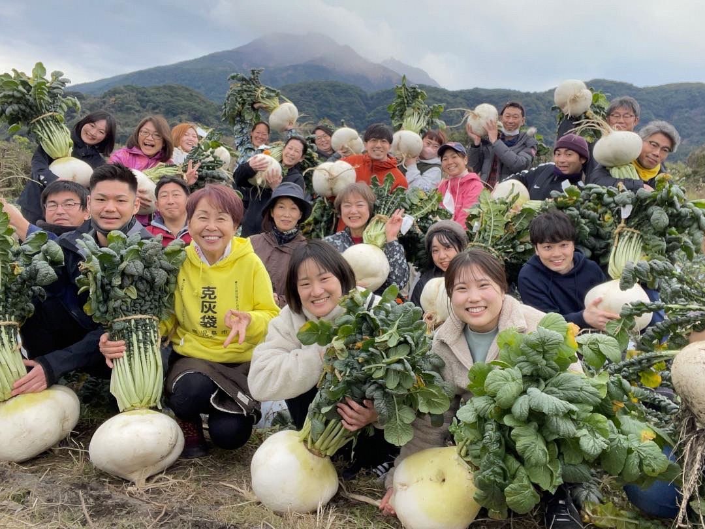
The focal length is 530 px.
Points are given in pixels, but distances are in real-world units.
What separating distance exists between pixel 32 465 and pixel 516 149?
5.86 m

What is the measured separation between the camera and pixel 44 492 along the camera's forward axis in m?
2.87

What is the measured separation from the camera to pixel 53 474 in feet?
10.3

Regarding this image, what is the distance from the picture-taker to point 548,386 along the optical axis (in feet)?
7.18

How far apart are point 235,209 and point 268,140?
459cm

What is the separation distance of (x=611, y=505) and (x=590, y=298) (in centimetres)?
136

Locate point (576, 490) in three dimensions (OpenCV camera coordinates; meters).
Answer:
(1.15, 1.16, 2.67)

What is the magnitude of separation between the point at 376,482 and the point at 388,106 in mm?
6838

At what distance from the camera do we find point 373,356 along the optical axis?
2582mm

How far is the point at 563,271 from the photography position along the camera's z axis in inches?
151

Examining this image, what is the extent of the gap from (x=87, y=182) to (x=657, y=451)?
17.5ft

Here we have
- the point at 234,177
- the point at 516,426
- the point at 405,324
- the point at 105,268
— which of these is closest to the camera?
the point at 516,426

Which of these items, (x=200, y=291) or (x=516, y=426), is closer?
(x=516, y=426)

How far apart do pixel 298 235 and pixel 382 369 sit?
2660 mm

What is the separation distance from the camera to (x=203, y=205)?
3.49 m

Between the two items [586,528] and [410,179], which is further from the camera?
[410,179]

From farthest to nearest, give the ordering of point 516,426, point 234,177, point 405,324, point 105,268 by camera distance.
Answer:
point 234,177 > point 105,268 > point 405,324 > point 516,426

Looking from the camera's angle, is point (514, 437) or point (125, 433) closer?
point (514, 437)

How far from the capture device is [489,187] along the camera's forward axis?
6.77 metres

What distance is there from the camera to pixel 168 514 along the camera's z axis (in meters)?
2.74

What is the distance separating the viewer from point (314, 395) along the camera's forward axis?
3307mm

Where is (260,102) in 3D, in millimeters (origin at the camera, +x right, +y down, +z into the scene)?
(-1410, -2481, 8204)

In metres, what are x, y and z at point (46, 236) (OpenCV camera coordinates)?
(-1.86, -0.17, 3.30)
